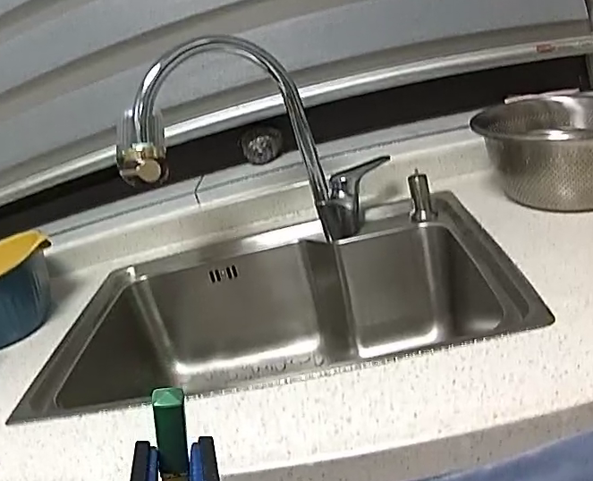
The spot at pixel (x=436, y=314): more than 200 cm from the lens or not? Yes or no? No.
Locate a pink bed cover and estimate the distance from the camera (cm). No pink bed cover in this image.
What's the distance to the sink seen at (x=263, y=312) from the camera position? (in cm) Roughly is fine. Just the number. 89
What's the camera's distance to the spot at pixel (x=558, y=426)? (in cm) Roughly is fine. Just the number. 37
